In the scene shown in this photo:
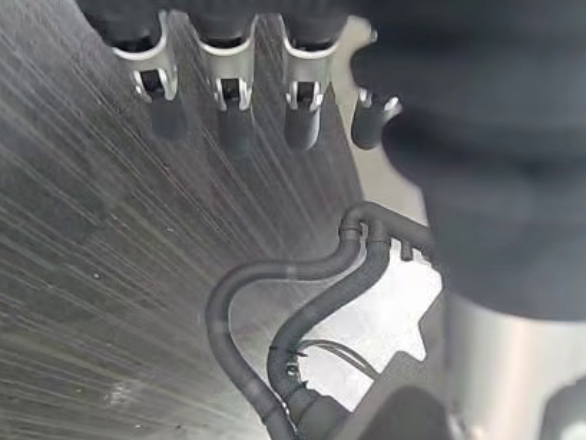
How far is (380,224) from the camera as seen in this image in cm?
80.1

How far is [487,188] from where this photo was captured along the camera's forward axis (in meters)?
0.068

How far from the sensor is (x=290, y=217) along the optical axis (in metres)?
1.142

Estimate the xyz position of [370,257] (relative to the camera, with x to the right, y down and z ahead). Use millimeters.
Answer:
(134, 65, 764)

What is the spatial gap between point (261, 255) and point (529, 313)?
107.7cm

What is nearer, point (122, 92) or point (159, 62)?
point (159, 62)

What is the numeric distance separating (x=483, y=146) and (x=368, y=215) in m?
0.766

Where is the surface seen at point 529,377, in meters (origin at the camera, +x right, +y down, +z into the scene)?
(0.042, 0.028, 0.077)

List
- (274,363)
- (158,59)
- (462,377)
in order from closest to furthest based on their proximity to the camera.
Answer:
(462,377) → (158,59) → (274,363)

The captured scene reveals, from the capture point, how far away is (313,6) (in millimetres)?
73

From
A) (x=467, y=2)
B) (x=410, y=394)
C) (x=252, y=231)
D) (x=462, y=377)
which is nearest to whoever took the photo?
(x=467, y=2)

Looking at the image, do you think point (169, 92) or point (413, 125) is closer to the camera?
point (413, 125)

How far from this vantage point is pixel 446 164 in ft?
0.227

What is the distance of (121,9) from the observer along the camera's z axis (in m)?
0.093

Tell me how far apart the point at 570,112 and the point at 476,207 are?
0.059 ft

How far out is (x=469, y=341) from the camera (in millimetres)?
80

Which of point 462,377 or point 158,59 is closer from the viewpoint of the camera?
point 462,377

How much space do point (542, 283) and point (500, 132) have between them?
0.084ft

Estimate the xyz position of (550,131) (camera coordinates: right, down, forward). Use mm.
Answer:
(36, -12, 63)

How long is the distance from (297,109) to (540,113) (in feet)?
0.343

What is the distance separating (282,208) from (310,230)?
14.9 cm

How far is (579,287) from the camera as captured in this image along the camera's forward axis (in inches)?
2.71

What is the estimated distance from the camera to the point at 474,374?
3.23 inches
